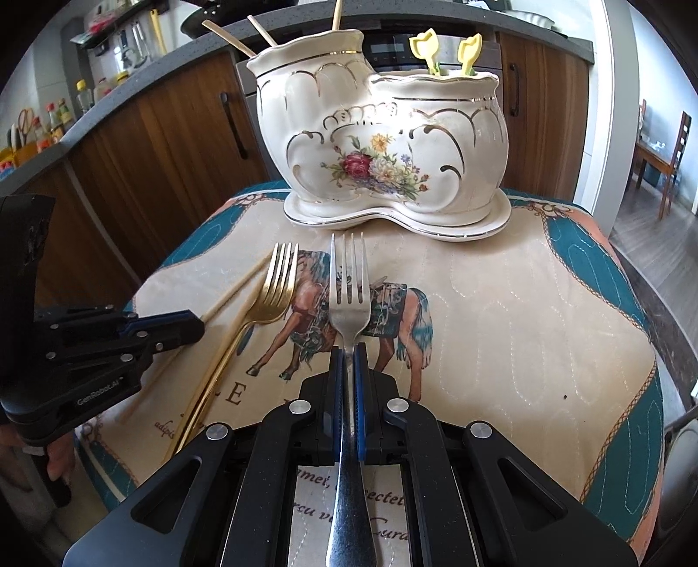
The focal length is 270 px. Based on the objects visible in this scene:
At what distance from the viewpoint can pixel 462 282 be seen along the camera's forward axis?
0.16 meters

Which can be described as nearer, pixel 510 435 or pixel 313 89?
pixel 510 435

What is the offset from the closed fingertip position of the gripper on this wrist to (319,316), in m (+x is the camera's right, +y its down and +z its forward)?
(-0.019, -0.020, 0.032)

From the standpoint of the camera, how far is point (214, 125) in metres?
0.41

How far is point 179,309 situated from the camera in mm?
190

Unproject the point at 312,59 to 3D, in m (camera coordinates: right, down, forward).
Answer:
(-0.022, -0.134, 0.114)

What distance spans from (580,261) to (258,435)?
8.73 inches

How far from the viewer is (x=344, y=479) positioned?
8.6 centimetres

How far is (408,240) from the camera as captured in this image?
0.19m

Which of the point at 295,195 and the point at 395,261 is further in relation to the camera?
the point at 295,195

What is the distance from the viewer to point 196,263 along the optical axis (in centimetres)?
22.9

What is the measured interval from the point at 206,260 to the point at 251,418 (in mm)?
168

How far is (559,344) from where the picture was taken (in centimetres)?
11.2

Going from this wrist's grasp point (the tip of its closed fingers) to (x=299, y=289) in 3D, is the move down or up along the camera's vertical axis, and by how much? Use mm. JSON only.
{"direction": "up", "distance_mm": 36}

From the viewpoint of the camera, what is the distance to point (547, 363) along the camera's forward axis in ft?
0.35

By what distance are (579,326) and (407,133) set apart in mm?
149

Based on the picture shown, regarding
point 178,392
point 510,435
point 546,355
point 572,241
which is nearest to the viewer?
point 510,435

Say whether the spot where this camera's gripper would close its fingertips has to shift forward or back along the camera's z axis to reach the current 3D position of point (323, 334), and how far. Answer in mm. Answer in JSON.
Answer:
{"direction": "forward", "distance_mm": 23}

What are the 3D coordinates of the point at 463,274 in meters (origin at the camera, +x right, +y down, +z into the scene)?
(0.073, -0.009, 0.161)

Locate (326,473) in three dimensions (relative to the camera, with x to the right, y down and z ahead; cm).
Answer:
(-1.0, 8.1, 9.8)

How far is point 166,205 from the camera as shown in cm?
49.2

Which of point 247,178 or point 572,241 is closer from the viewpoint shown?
point 572,241

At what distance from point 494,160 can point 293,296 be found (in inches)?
6.03

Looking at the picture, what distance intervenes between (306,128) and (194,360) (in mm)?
163

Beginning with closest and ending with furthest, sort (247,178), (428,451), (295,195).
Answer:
1. (428,451)
2. (295,195)
3. (247,178)

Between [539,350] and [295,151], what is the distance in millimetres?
186

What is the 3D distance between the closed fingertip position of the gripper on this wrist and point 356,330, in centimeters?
2.0
